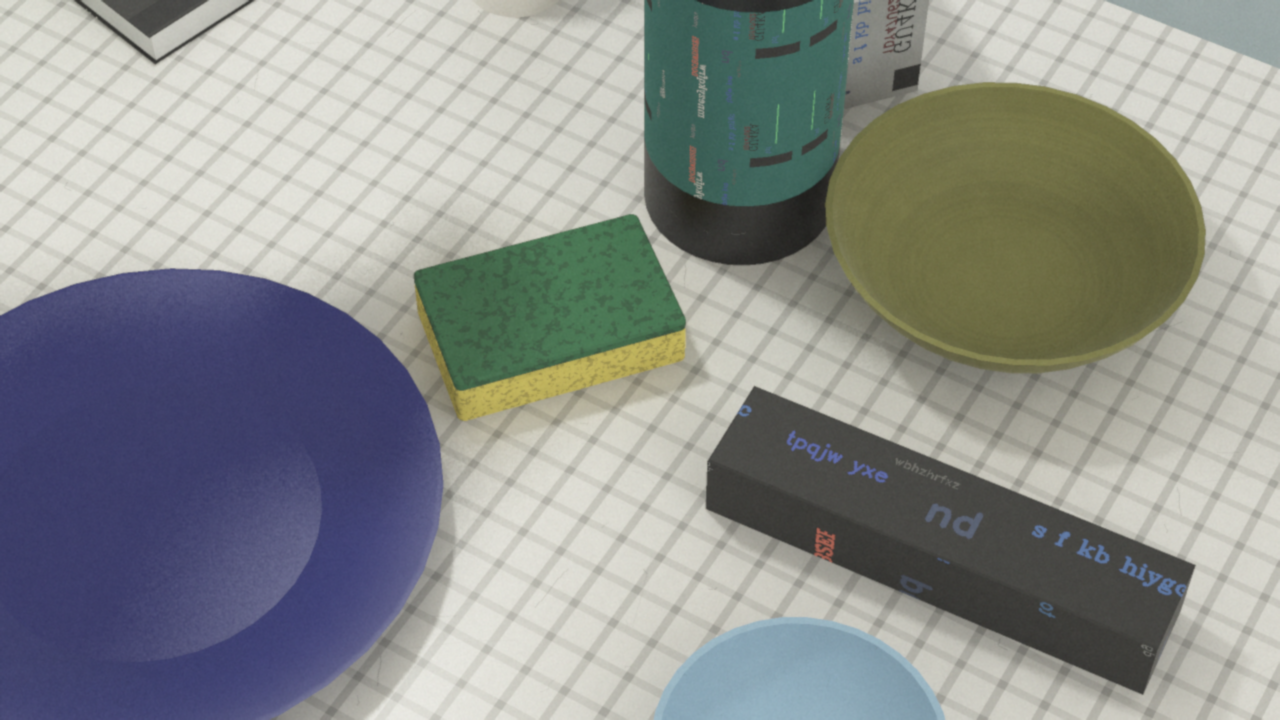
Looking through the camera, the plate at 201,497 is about 993 millimeters away.
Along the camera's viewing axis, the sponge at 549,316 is 1022 millimeters out.
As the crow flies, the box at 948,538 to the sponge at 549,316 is 199 millimeters.
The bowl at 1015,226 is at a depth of 1085 millimeters.
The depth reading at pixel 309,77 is 1150 millimeters.
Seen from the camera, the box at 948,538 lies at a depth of 942 millimeters.
